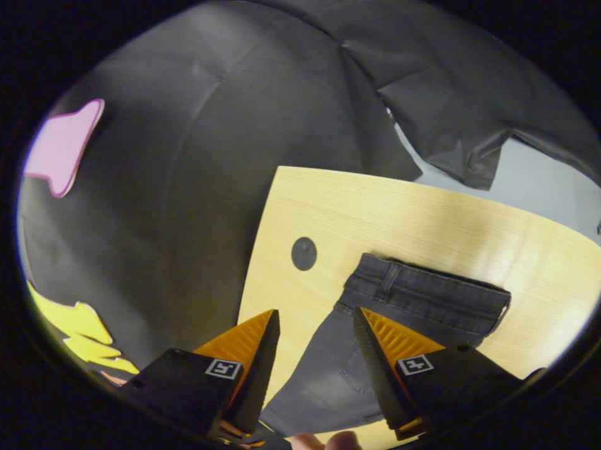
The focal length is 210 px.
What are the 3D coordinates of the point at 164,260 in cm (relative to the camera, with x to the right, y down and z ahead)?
(-23.1, 6.7, 28.1)

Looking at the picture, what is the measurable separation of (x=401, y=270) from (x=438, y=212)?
0.268 feet

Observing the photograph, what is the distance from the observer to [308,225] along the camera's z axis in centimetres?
30.5

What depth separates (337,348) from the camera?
22.7cm

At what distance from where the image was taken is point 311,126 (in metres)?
0.371

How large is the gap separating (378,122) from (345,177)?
0.427 m

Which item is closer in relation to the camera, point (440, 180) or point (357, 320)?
point (357, 320)

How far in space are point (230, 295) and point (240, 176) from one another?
0.285m

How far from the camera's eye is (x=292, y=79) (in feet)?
0.985

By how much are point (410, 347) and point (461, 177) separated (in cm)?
91.6

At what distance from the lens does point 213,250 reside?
13.74 inches

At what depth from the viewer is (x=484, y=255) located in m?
0.132

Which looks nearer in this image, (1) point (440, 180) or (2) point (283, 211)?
(2) point (283, 211)

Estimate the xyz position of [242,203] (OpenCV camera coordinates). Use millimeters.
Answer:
(-109, -46, 366)

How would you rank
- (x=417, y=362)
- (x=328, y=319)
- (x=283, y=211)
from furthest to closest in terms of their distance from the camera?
(x=283, y=211), (x=328, y=319), (x=417, y=362)

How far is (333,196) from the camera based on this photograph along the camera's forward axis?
10.97 inches

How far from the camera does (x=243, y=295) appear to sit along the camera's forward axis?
1.366 ft

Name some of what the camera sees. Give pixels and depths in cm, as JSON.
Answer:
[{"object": "waist", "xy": [428, 294], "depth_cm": 16.0}]
